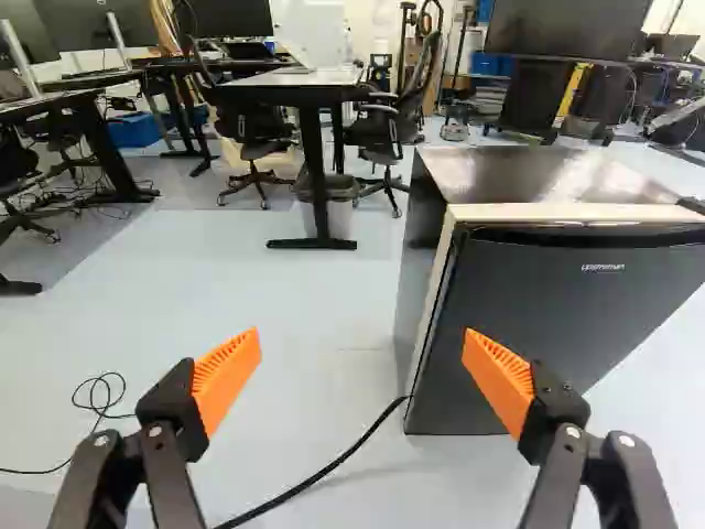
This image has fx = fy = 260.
### how far away is the fridge door at (574, 320) from the camera in this shot
~0.50 m.

### What's the distance from my viewpoint to pixel (218, 17)?
~1.57 m.

### Can you measure the fridge door at (574, 320) to pixel (107, 331)?
~1.73 m.

### Could you work out the distance between pixel (123, 24) and pixel (279, 215)?
~1.44 m.

### does pixel (279, 215) sit closer to the lens than pixel (398, 316) does
True or false?
False.

### Under 3 m from the camera, pixel (123, 24)? True or false?
True.

